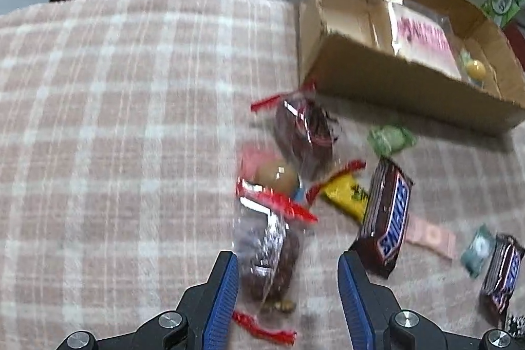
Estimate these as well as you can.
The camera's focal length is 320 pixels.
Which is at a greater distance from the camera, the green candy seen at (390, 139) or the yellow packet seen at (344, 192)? green candy
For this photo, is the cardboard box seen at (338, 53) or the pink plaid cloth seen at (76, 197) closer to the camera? pink plaid cloth
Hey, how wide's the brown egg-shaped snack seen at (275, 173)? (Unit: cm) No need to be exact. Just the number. 3
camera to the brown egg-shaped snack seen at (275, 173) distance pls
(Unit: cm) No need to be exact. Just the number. 19
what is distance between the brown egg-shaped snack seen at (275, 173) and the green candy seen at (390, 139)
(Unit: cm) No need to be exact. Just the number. 11
